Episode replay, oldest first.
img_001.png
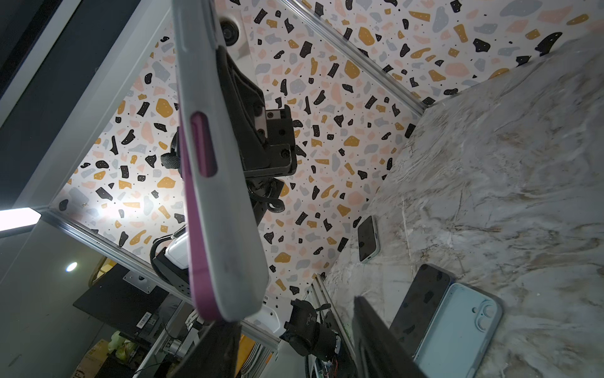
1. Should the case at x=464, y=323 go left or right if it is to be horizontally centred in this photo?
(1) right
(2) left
2
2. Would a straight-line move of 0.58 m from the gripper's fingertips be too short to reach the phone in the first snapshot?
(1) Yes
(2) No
2
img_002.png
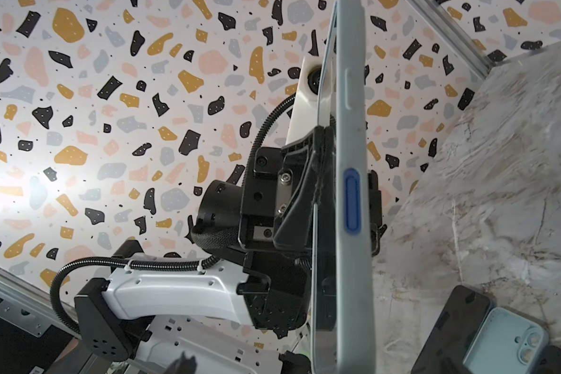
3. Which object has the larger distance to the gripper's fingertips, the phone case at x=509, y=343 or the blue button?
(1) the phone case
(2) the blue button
1
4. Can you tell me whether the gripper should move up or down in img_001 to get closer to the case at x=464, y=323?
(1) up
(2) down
2
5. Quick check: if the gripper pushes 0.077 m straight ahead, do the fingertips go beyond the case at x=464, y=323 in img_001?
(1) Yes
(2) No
2
